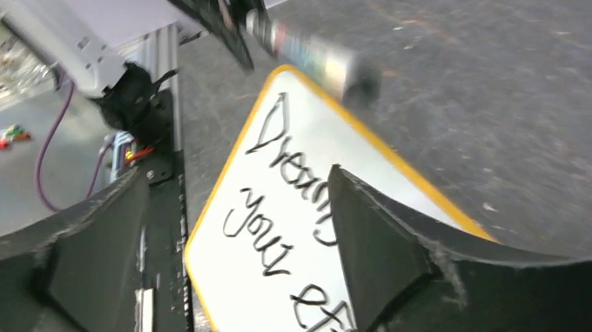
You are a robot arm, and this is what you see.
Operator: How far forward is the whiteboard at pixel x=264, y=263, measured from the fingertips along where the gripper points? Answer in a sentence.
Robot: The whiteboard at pixel x=264, y=263 lies ahead of the gripper tips, along the gripper axis, by 4.3 cm.
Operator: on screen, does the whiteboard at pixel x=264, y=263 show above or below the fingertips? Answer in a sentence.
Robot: In the camera image, the whiteboard at pixel x=264, y=263 is below the fingertips.
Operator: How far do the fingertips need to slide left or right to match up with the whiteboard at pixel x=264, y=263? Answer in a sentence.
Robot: To be in line with the whiteboard at pixel x=264, y=263, the fingertips should slide 2.1 cm right.
